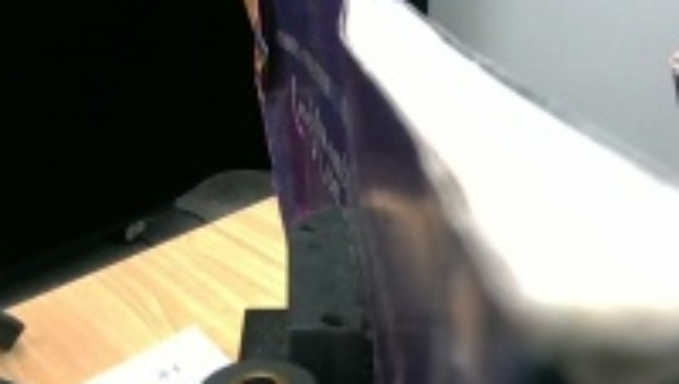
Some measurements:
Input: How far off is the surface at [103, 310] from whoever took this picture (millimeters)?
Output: 552 mm.
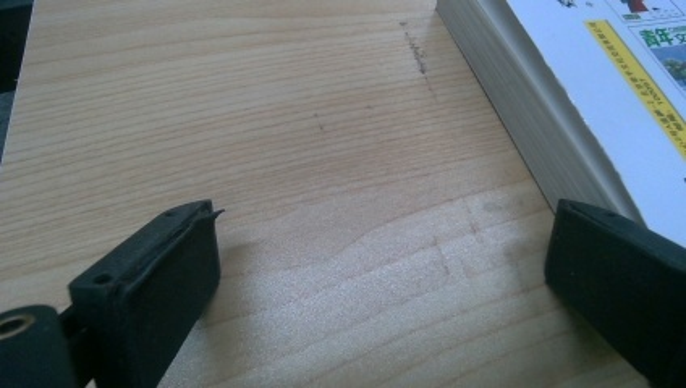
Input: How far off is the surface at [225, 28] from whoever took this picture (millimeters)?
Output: 144 mm.
